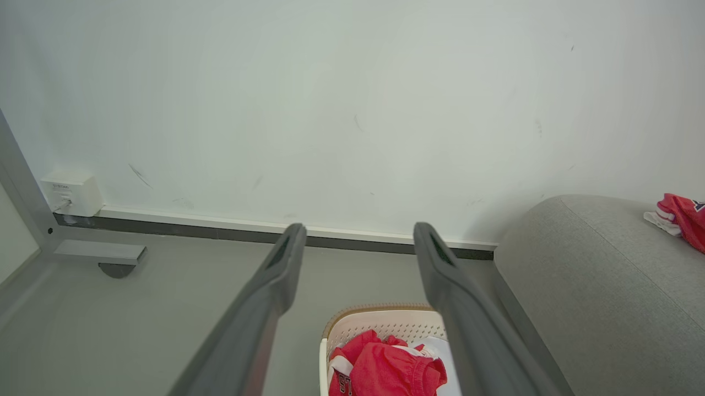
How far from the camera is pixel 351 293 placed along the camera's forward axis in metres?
0.673

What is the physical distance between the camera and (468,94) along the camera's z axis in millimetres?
570

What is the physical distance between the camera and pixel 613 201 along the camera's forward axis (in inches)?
21.98

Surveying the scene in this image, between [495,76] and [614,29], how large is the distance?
256 mm

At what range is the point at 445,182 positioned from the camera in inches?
27.40

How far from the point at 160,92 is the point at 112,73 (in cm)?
8.9

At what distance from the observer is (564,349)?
48.5cm

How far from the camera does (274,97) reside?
542mm

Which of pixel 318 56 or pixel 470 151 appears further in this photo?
pixel 470 151

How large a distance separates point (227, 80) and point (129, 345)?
1.754 ft

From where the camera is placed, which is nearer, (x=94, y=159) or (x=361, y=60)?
(x=361, y=60)

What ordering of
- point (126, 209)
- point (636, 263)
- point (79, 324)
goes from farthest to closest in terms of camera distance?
point (126, 209), point (79, 324), point (636, 263)

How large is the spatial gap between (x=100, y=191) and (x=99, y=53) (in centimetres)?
32.3

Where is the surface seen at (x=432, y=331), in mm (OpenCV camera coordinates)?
(158, 240, 526)

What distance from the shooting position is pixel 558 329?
50.3 centimetres

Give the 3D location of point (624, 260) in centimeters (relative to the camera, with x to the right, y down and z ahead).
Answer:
(46.3, 8.5, 43.6)

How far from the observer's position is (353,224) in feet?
2.462

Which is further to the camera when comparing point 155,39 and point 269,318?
point 155,39

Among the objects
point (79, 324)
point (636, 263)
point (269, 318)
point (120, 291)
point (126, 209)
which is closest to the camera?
point (269, 318)

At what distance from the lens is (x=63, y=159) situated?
569 mm

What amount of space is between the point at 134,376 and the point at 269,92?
57.1cm

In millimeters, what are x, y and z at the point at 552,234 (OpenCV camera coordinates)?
(418, 49, 553)

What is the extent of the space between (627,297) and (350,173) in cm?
55.9
